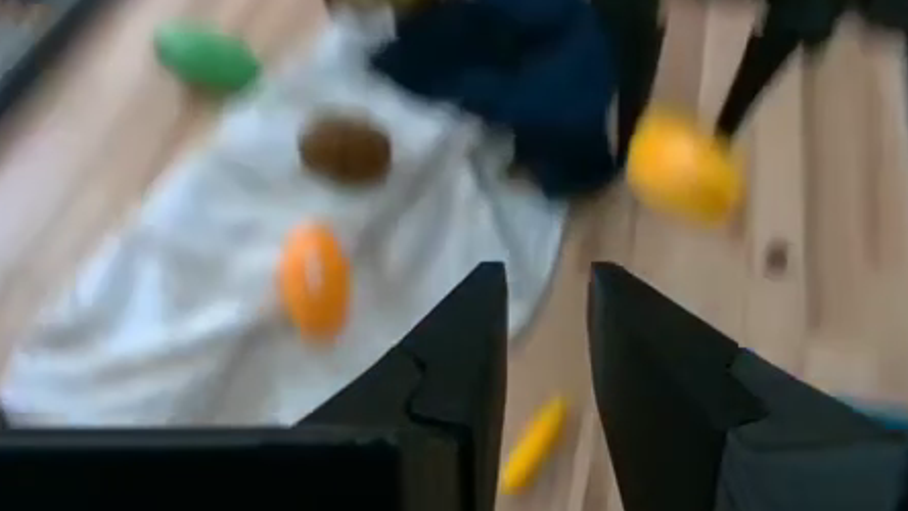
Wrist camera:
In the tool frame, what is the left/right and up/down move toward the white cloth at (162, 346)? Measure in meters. Left: 0.213 meters, down: 0.174 meters
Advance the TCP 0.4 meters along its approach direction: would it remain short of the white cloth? No
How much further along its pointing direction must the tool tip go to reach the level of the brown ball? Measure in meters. 0.349 meters
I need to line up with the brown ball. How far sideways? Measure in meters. Left: 0.118 meters
